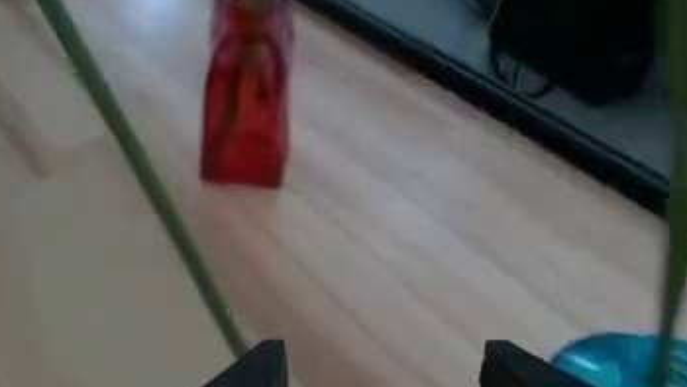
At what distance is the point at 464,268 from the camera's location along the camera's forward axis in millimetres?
365

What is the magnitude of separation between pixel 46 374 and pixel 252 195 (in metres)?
0.162

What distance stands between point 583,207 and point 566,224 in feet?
0.083

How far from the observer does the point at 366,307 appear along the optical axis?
331 mm

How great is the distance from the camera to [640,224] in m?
0.416

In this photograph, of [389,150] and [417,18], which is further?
[417,18]

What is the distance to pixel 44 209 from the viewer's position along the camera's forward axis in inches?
14.40

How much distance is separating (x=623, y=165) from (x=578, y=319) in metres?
0.145

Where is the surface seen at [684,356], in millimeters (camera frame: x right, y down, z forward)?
(108, 52, 200)

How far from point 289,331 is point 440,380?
77 mm

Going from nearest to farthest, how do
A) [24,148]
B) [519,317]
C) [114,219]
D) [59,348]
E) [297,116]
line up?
[59,348], [519,317], [114,219], [24,148], [297,116]

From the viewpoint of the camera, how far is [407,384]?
0.295m

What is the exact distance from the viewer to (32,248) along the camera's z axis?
1.115ft

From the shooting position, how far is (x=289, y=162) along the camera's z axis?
16.92 inches

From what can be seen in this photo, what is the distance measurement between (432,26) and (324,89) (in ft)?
7.719

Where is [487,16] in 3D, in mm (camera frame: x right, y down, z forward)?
(623, -757, 2863)

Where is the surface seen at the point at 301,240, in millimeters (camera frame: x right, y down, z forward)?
(-24, 28, 369)

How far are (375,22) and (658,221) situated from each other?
0.963ft

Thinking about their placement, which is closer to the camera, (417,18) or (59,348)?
(59,348)

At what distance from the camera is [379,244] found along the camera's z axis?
37.3cm

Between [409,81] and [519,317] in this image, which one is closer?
[519,317]

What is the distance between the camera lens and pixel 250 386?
8.2cm

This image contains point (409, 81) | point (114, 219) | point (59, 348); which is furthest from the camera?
point (409, 81)
